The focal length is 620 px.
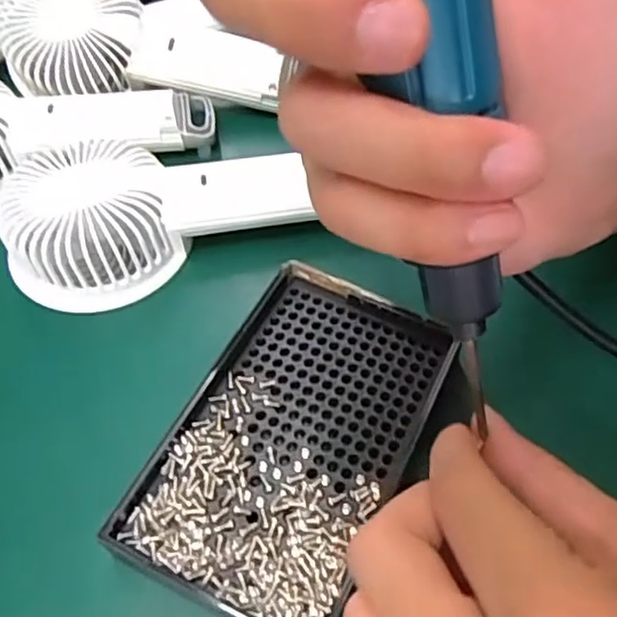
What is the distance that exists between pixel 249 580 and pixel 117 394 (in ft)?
1.478

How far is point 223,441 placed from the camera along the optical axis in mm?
251

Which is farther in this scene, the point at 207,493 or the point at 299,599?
the point at 207,493

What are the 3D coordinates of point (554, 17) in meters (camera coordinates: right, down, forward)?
(0.052, -0.061, 0.124)

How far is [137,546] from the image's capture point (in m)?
0.231

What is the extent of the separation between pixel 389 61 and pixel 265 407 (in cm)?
17.2

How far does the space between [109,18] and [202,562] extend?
0.954ft

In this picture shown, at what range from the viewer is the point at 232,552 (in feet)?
0.747

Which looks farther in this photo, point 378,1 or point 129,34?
point 129,34

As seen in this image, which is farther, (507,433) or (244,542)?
(244,542)

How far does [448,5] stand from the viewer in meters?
0.117

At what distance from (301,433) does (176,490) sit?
52mm

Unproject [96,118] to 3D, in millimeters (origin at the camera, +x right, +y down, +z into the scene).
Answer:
(-116, -105, 347)

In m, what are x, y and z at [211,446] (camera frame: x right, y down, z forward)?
(-0.038, 0.054, 0.250)

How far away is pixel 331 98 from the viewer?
0.123 m

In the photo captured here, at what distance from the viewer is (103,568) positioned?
0.746 m

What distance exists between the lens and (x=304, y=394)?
0.858 ft

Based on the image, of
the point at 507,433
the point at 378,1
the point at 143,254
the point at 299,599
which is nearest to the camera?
the point at 378,1

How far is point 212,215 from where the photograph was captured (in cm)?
30.4

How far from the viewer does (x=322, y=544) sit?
0.741 feet

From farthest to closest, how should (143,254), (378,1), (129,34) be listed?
(129,34) → (143,254) → (378,1)

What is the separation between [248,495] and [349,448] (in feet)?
0.140
